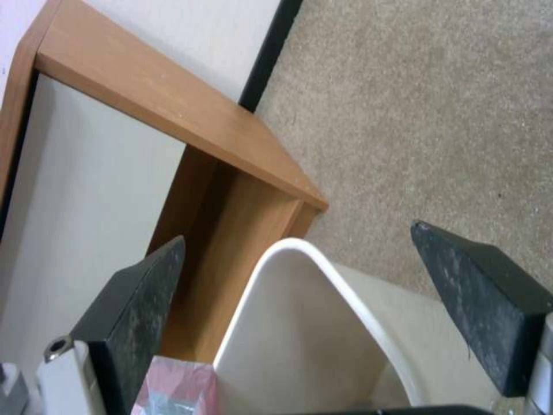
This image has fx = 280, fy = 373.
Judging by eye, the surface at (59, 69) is 26.8 cm from the camera.
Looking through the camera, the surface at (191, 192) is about 73.4 cm away.
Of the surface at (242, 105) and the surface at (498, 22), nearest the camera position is the surface at (498, 22).
